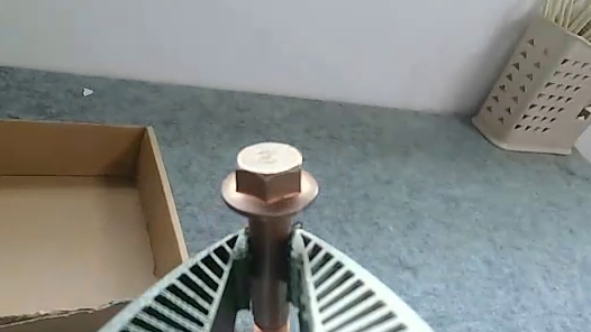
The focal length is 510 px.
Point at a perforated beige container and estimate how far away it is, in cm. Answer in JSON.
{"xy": [557, 81], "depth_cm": 58.3}
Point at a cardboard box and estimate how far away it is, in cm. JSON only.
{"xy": [45, 223], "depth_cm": 33.6}
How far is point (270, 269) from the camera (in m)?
0.126
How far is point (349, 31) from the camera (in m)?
0.545
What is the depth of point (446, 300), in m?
0.402
